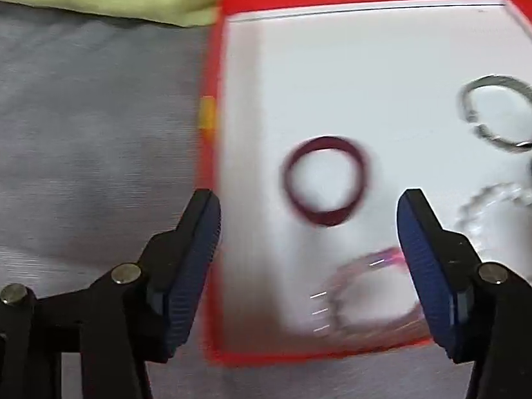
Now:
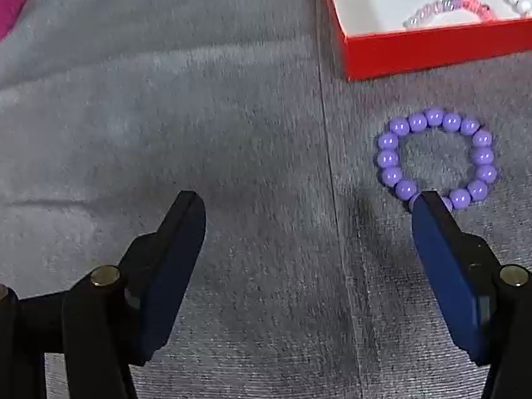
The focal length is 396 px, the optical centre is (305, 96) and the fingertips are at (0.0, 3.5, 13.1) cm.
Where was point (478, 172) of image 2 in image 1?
out of view
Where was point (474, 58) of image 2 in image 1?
[398, 346]
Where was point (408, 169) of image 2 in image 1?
out of view
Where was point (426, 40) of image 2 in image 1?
[324, 356]
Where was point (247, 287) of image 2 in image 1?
out of view
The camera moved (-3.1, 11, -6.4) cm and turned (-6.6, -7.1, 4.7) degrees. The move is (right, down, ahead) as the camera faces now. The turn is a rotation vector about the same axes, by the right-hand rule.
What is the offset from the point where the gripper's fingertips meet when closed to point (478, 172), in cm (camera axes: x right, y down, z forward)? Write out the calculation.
Match in image 1: out of view, so can't triangulate
Depth by eye: about 16.7 cm
Right of the camera: about 7.9 cm
Down from the camera: about 3.5 cm
From the fingertips = (right, down, depth) - fingertips = (7.9, 3.5, 16.7) - (0.0, 3.5, 13.1) = (7.9, 0.0, 3.6) cm
Between the fingers? no
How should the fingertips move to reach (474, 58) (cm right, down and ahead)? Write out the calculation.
Match in image 1: (398, 346)
Lens distortion: too large to triangulate
Depth by eye: about 21.0 cm
Right of the camera: about 9.6 cm
Down from the camera: about -2.1 cm
From the fingertips = (right, down, depth) - fingertips = (9.6, -2.1, 21.0) - (0.0, 3.5, 13.1) = (9.6, -5.6, 7.9) cm
Between the fingers? no
